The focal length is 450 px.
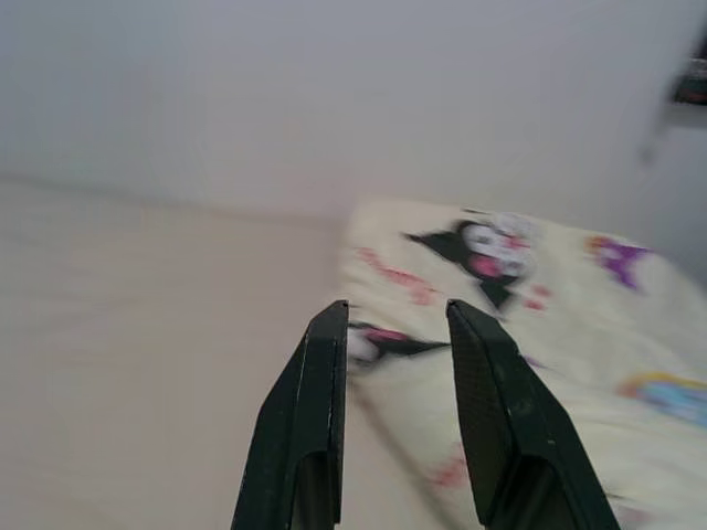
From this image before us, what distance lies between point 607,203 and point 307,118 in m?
0.627

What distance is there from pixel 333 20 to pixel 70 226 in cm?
60.2

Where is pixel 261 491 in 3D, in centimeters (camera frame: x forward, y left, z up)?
(6.2, 1.3, -3.2)

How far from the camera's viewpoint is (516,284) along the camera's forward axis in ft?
2.424

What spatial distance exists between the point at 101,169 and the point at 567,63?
0.926 metres

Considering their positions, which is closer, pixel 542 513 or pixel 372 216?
pixel 542 513

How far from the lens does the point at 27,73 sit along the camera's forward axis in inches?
32.66

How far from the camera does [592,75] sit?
32.13 inches

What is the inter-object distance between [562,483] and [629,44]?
0.971 metres

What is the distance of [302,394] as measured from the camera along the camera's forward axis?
76 millimetres

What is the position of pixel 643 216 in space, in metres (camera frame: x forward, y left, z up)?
(0.925, -0.599, 0.091)

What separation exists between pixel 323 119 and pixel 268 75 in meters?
0.124

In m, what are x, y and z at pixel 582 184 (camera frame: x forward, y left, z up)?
(0.893, -0.456, 0.152)

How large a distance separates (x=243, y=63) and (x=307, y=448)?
0.854m

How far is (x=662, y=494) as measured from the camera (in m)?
0.358

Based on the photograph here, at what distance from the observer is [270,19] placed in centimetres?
77.5

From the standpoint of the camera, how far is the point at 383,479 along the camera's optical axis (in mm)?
467

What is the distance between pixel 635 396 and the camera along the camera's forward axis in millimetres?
556

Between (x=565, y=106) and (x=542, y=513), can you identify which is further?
(x=565, y=106)

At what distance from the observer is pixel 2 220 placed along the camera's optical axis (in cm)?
80.8

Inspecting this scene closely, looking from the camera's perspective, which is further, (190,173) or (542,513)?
(190,173)
